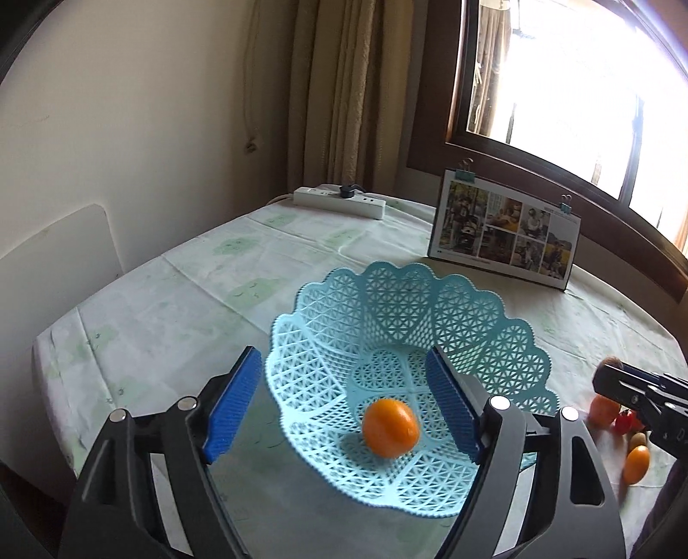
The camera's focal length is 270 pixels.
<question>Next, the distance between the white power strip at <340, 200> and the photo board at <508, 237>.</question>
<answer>0.318m</answer>
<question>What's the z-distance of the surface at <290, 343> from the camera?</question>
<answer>0.182m</answer>
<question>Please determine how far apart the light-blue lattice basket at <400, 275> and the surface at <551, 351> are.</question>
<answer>0.223m</answer>
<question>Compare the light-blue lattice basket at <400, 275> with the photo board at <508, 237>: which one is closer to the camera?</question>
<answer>The light-blue lattice basket</answer>
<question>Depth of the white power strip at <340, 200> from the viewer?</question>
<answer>0.503m</answer>
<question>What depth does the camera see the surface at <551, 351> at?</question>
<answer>0.243m</answer>
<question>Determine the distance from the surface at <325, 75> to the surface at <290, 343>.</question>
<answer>0.802m</answer>
